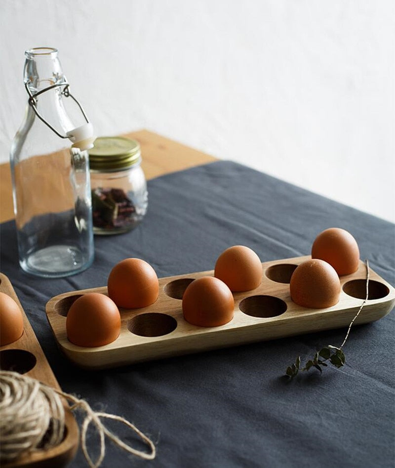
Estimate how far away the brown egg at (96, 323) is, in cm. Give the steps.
Opposite edges: (93, 292), (93, 348)
True span ≈ 5.6 cm
Apparent span = 348 - 292 = 56 px
Focal length ≈ 630 px
Depth = focal length · true span / apparent span = 630 · 5.6 / 56 = 63.0 cm
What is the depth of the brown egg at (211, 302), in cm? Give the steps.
Opposite edges: (182, 302), (234, 302)
True span ≈ 5.7 cm
Apparent span = 234 - 182 = 52 px
Depth = focal length · true span / apparent span = 630 · 5.7 / 52 = 69.1 cm
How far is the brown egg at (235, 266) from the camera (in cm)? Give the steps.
Opposite edges: (214, 270), (262, 270)
True span ≈ 5.8 cm
Apparent span = 262 - 214 = 48 px
Depth = focal length · true span / apparent span = 630 · 5.8 / 48 = 76.1 cm
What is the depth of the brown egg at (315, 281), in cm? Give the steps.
Opposite edges: (289, 284), (340, 284)
True span ≈ 5.9 cm
Apparent span = 340 - 289 = 51 px
Depth = focal length · true span / apparent span = 630 · 5.9 / 51 = 72.9 cm
